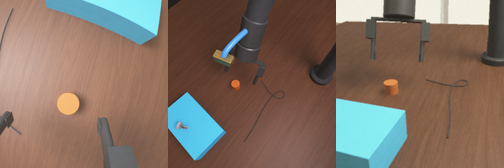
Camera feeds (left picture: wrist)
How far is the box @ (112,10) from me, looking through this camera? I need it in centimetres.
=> 17.3
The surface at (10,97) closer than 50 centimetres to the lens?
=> Yes
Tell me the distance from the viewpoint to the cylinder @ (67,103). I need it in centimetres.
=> 19.5
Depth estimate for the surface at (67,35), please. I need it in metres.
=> 0.223
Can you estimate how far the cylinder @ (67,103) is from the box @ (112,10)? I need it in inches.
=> 6.0
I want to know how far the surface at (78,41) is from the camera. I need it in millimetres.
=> 225
